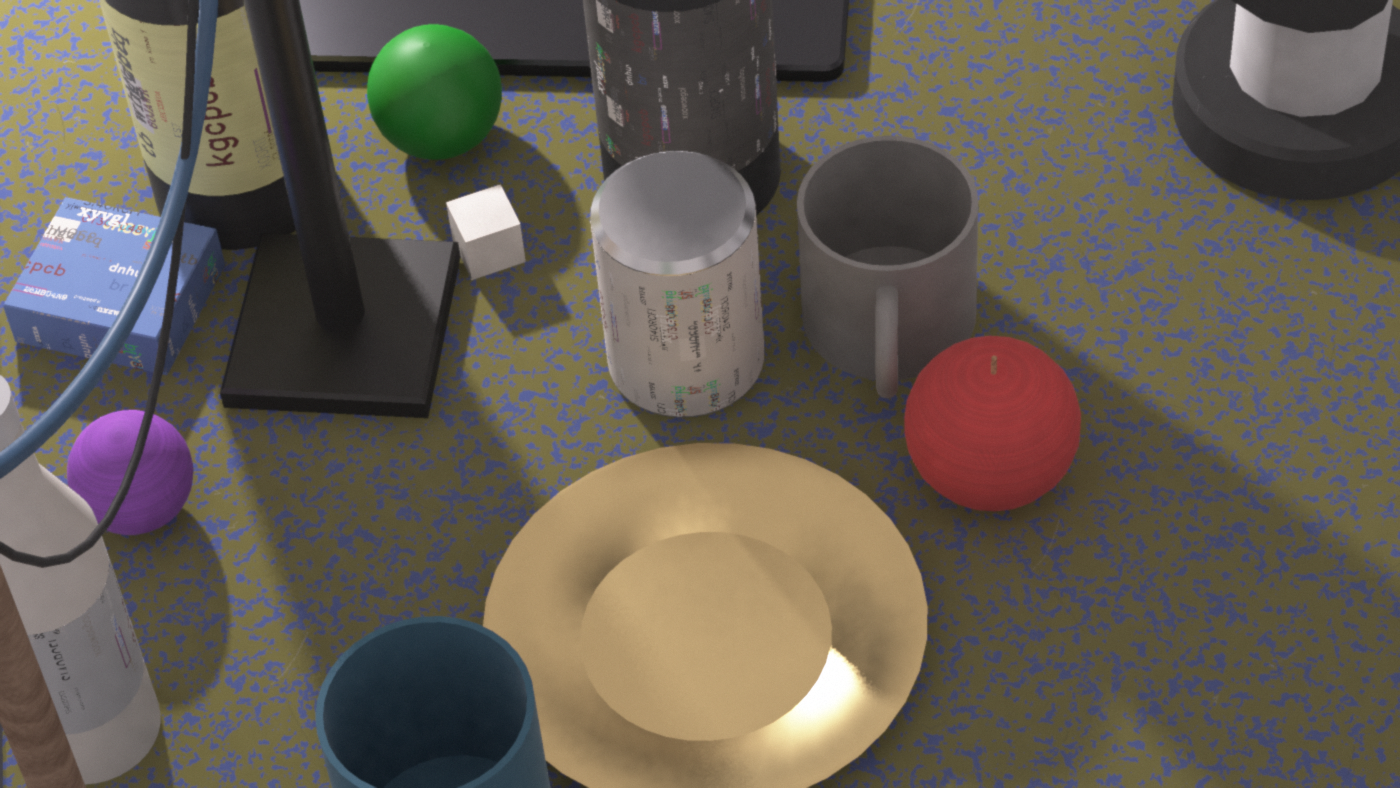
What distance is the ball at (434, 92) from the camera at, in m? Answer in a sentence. The depth is 1.57 metres.
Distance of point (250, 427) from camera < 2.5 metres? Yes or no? yes
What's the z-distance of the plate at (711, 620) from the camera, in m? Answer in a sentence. That's 1.43 metres.
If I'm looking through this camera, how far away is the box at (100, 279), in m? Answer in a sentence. Its depth is about 1.55 metres.
